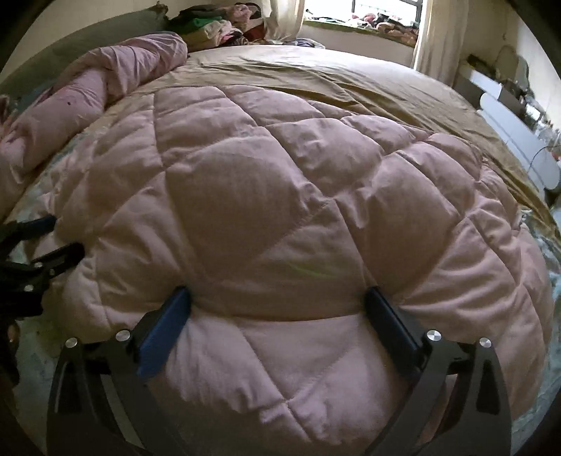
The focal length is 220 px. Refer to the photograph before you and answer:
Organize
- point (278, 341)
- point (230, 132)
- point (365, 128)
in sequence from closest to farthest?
1. point (278, 341)
2. point (230, 132)
3. point (365, 128)

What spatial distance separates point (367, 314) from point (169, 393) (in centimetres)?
10.1

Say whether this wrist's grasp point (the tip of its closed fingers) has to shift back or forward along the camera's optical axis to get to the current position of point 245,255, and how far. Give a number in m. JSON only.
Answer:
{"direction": "back", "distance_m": 0.029}

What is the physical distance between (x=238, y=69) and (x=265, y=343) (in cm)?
77.7

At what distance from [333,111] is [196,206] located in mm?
146

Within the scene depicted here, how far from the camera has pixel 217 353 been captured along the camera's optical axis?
8.0 centimetres

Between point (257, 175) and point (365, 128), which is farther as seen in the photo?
point (365, 128)

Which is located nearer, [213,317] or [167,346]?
[167,346]

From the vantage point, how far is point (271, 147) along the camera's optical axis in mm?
119

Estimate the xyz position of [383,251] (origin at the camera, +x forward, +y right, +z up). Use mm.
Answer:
(101, 54, -11)

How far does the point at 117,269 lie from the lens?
0.295 feet

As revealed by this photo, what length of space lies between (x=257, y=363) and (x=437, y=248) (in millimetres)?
107

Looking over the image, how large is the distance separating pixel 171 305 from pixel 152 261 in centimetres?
2.7

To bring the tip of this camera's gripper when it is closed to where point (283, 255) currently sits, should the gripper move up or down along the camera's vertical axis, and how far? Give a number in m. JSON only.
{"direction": "up", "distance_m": 0.025}

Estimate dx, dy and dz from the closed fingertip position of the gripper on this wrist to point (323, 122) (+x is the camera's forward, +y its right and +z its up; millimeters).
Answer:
(13, 32, 116)

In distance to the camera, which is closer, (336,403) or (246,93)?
(336,403)

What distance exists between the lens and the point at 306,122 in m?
0.140

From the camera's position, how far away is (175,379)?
6.8cm

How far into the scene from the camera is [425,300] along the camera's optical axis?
86 mm

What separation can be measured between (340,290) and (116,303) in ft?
0.377

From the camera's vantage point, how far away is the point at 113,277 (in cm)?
8.8

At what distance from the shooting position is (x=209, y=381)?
0.232 ft

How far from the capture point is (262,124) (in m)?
0.136

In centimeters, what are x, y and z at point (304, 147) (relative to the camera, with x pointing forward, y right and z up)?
(12.0, 1.5, 4.9)

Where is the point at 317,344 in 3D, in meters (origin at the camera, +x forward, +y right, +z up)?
(0.086, 0.017, -0.051)

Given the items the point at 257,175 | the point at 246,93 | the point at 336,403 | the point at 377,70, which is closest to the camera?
the point at 336,403

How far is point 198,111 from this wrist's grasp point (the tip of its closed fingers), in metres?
0.150
